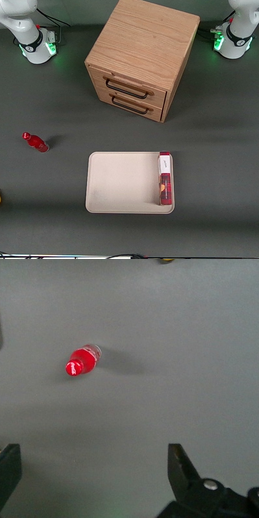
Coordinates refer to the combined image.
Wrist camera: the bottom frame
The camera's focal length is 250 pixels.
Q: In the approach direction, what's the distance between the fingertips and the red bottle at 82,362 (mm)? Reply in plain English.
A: To be level with the red bottle at 82,362, the gripper must still advance 290 mm.
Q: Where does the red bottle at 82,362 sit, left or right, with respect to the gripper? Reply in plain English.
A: Relative to the gripper, the red bottle at 82,362 is on the left.
